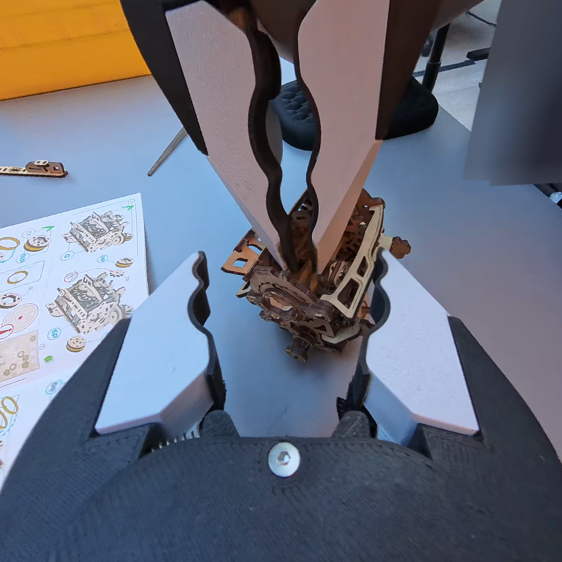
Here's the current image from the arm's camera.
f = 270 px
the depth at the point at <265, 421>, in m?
0.155m

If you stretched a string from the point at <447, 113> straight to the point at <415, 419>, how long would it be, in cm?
36.6cm

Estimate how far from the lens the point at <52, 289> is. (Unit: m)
0.203m

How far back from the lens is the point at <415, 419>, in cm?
6.0cm

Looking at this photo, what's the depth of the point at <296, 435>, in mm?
151mm

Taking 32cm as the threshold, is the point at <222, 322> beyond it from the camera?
nope

